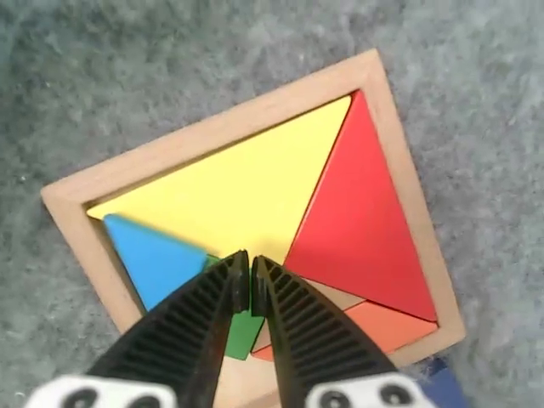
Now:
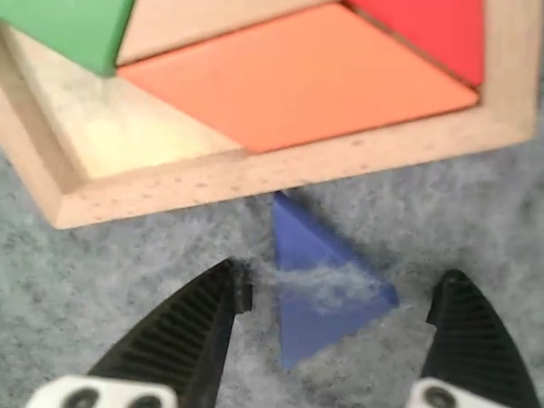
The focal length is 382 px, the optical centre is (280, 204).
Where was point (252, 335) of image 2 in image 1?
out of view
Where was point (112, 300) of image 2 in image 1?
out of view
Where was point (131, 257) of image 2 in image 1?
out of view
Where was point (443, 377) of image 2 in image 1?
on the gripper
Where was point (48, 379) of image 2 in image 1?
out of view
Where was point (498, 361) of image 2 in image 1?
on the gripper
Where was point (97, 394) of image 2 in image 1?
on the gripper
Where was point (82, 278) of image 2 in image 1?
out of view
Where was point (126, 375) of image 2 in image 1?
on the gripper
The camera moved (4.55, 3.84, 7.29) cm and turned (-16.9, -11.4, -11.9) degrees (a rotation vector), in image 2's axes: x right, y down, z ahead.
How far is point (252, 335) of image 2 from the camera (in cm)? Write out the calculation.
Match in image 1: out of view, so can't triangulate
Estimated depth ≈ 13.2 cm
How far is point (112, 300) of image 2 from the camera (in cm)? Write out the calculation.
Match in image 1: out of view, so can't triangulate
Estimated depth ≈ 13.2 cm
